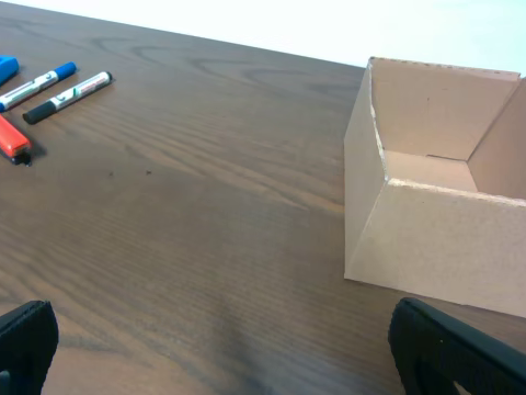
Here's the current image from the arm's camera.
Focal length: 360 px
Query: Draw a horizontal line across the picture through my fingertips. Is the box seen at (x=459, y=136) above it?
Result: yes
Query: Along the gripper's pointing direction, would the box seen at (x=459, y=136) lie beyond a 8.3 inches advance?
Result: yes
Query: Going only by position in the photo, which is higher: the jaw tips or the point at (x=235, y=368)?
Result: the jaw tips
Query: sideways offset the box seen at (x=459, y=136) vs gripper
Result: right 9.6 inches
